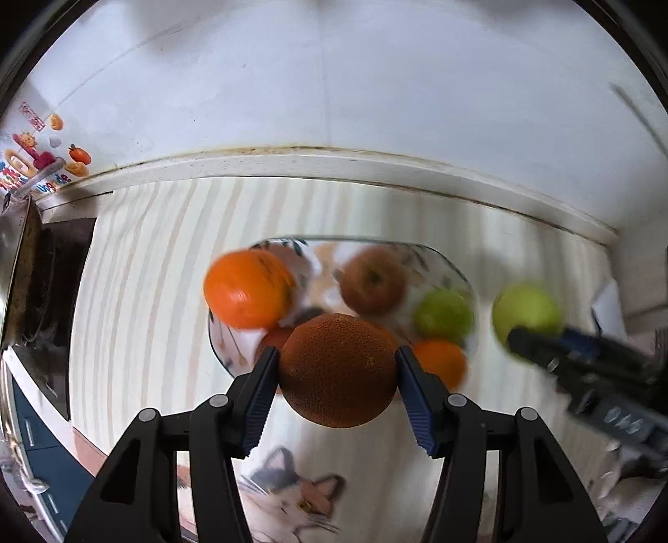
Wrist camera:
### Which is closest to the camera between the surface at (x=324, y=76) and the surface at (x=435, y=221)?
surface at (x=324, y=76)

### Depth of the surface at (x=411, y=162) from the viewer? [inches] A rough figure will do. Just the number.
10

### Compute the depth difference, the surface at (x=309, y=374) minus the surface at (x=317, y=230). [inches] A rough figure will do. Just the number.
-8

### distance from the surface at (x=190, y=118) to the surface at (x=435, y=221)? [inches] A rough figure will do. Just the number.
13

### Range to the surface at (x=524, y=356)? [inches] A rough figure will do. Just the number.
4

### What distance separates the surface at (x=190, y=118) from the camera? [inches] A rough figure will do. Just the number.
8

